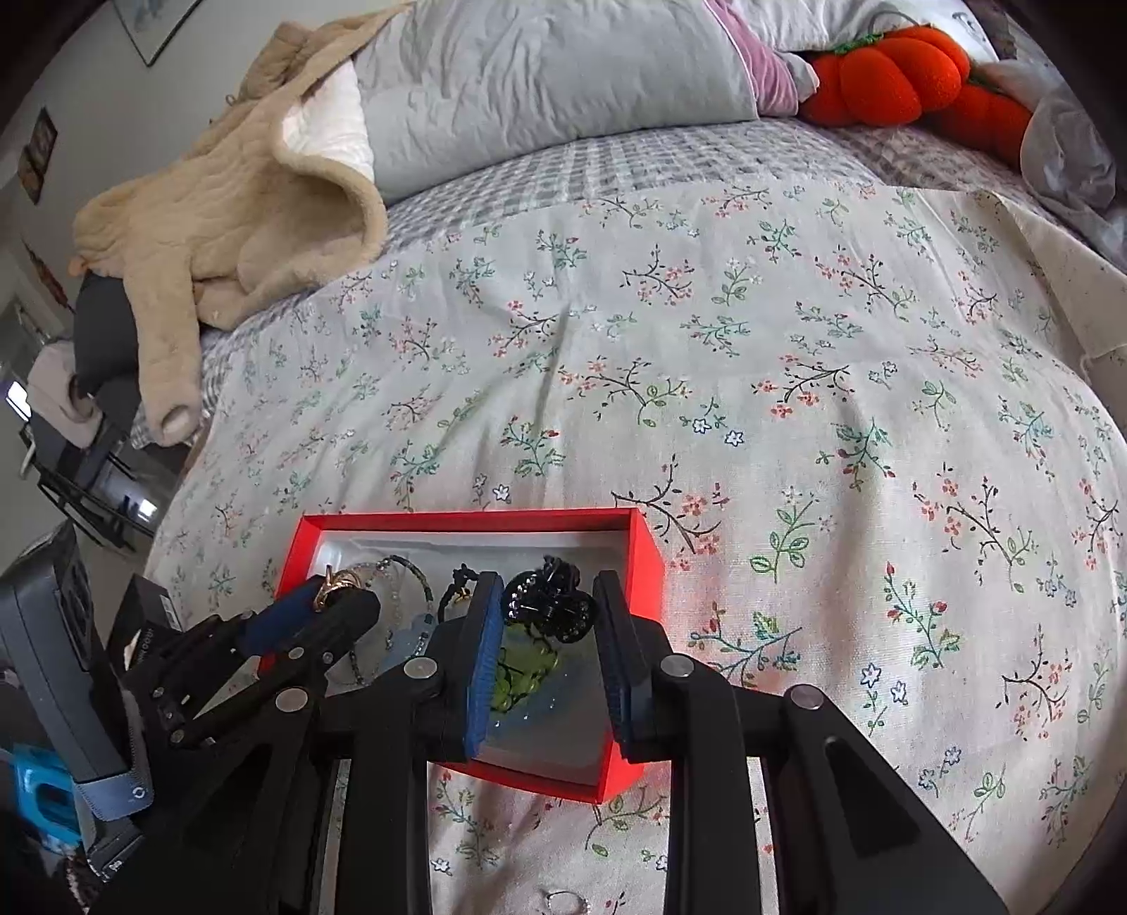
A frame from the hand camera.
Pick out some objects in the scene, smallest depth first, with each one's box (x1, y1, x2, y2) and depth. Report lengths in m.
1. blue plastic object: [464, 576, 504, 759]; 0.076 m
2. red box: [276, 508, 664, 804]; 0.137 m
3. blue plastic object: [375, 613, 437, 676]; 0.162 m
4. beaded bracelet: [313, 554, 435, 687]; 0.197 m

